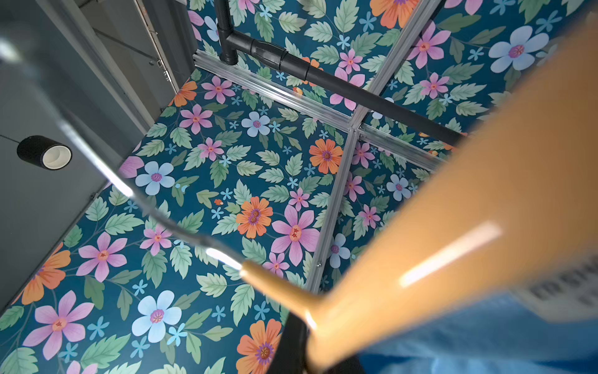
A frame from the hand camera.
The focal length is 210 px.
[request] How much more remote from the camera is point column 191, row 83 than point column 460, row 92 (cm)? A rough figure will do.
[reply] ~14 cm
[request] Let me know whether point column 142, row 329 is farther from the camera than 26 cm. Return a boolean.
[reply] true
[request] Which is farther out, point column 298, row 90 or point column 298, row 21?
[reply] point column 298, row 90
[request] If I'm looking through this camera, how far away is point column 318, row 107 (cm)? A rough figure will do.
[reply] ~68 cm
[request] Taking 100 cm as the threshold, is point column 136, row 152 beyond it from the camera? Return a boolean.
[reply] false
